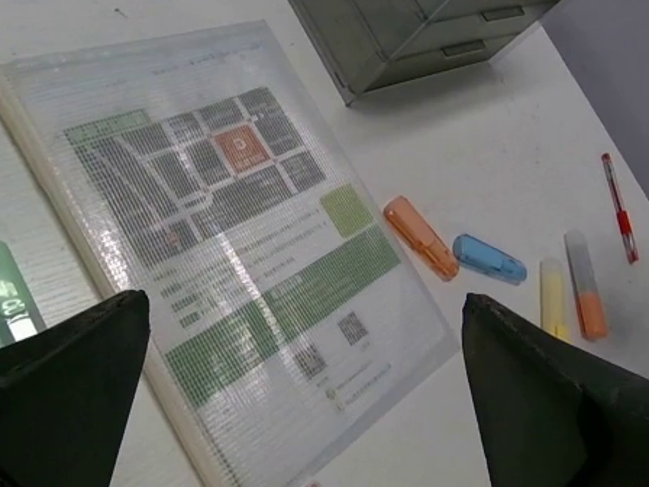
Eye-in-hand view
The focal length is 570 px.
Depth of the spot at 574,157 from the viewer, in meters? Roughly 0.691 meters.
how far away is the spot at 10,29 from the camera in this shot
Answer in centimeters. 37.6 centimeters from the camera.
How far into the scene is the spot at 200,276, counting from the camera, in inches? Looks like 15.0 inches.
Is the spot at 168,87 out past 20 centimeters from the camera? Yes.
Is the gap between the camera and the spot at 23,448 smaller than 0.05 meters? No.
